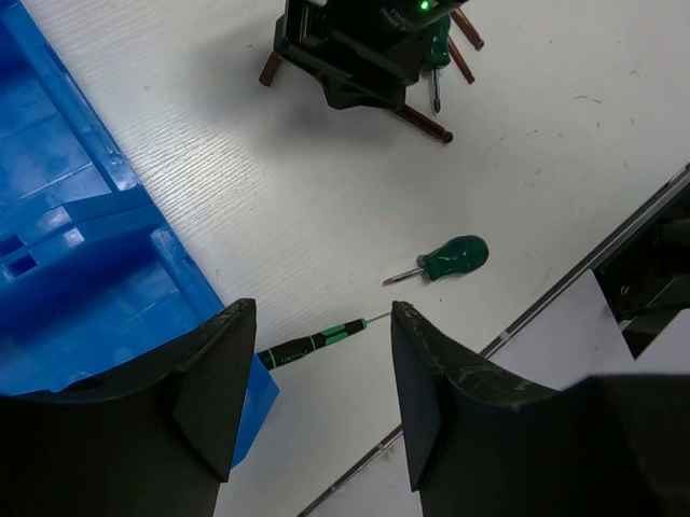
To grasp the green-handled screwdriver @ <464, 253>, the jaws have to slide right.
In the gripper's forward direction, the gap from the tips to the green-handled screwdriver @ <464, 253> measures 16 cm.
